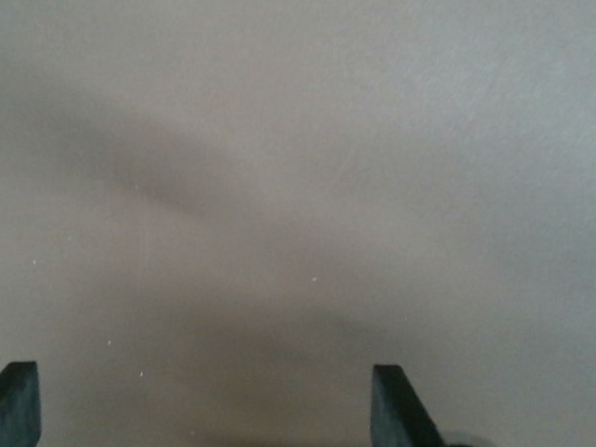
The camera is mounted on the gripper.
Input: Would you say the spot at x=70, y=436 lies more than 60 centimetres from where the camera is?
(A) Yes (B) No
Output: B
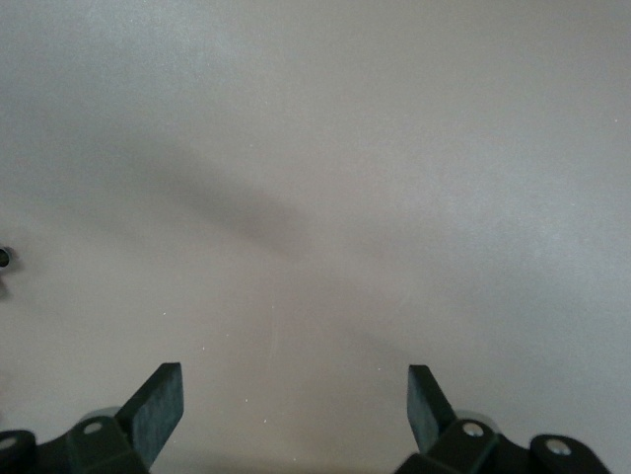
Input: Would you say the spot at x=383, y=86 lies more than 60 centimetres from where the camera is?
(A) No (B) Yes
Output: A
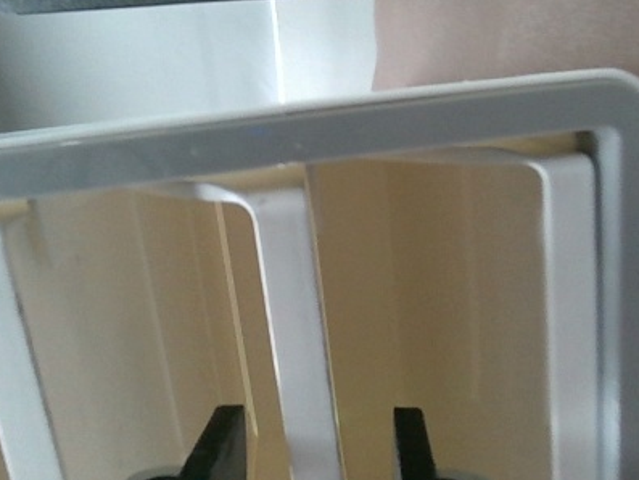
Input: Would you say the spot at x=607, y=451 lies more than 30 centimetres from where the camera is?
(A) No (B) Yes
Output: A
